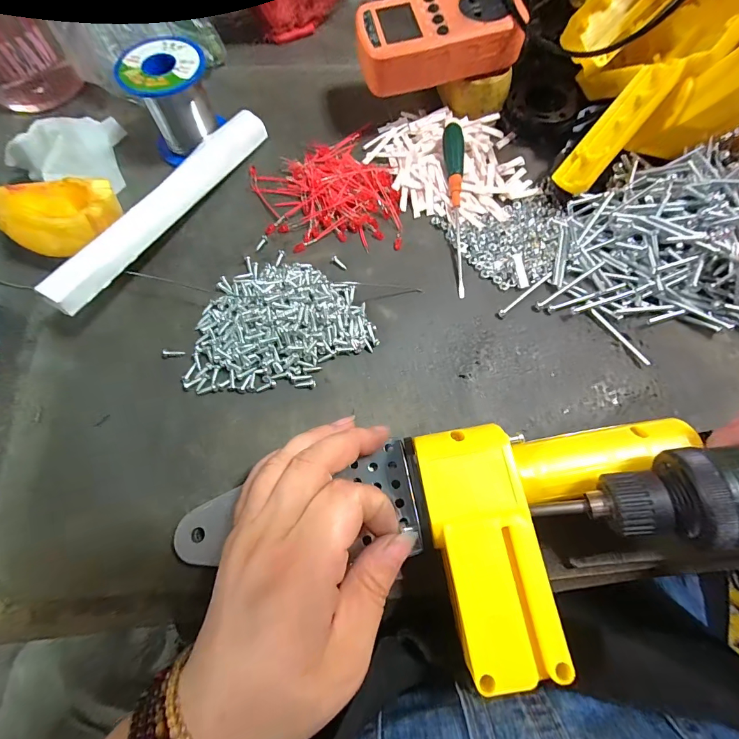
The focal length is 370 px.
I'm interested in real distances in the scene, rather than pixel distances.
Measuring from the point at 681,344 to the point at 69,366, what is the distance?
426 mm

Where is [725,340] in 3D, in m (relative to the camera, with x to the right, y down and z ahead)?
(0.255, -0.021, 0.267)

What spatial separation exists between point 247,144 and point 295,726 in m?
0.38

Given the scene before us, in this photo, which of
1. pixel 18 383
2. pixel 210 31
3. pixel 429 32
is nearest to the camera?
pixel 18 383

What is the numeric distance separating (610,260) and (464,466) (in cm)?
20.8

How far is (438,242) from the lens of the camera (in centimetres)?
29.9

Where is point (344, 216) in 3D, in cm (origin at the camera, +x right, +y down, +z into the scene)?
(-2.0, -12.3, 29.9)

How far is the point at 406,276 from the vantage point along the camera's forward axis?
0.943ft

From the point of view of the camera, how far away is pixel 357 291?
27.8cm

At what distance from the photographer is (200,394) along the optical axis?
0.816 feet

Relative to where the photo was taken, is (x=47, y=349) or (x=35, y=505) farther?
(x=47, y=349)

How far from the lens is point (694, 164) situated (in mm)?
259

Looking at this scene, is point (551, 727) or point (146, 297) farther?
point (146, 297)

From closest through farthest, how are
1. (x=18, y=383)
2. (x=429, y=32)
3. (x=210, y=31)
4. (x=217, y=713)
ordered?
(x=217, y=713) < (x=18, y=383) < (x=429, y=32) < (x=210, y=31)

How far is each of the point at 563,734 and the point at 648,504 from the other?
0.09m

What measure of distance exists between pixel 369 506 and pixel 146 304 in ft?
0.74

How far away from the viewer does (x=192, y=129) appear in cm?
31.7

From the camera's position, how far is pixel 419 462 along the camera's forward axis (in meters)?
0.19

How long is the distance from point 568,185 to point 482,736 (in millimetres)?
333

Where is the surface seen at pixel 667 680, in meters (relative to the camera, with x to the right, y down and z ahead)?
(0.124, 0.129, 0.155)

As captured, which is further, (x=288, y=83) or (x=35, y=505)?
(x=288, y=83)

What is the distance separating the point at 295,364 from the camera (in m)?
0.26

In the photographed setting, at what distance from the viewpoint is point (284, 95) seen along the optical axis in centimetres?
36.0
